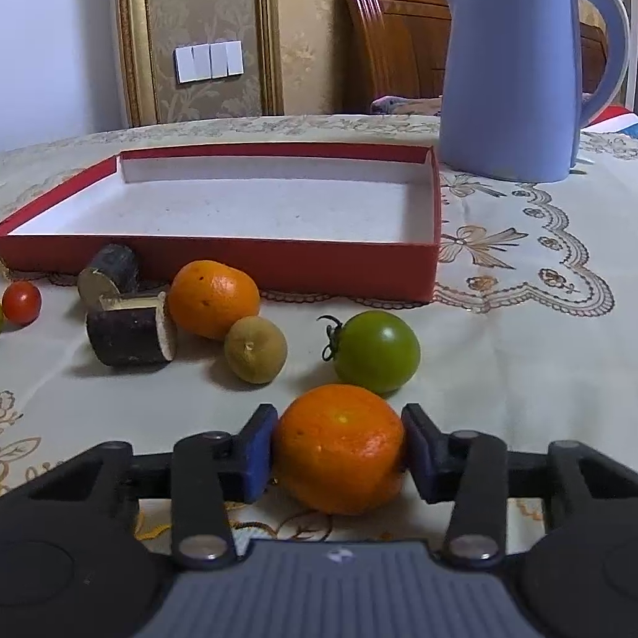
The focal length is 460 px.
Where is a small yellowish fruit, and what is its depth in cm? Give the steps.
Position in the image: (253, 344)
Edge pixels: (240, 378), (269, 320)
Apparent size = √((269 - 240)² + (378 - 320)²) = 65 px
Physical size ≈ 2.7 cm
Distance from the camera = focal length · physical size / apparent size = 460 · 2.7 / 65 = 19.1 cm
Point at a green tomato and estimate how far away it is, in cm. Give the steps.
Position in the image: (374, 349)
Edge pixels: (323, 354), (419, 350)
Apparent size = √((419 - 323)² + (354 - 350)²) = 96 px
Physical size ≈ 3.8 cm
Distance from the camera = focal length · physical size / apparent size = 460 · 3.8 / 96 = 18.2 cm
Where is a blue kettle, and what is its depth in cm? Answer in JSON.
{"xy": [514, 112], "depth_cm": 39.0}
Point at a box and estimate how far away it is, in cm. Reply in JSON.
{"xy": [336, 218], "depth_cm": 32.9}
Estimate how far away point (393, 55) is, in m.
1.20
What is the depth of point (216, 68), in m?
1.00
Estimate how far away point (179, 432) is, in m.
0.17
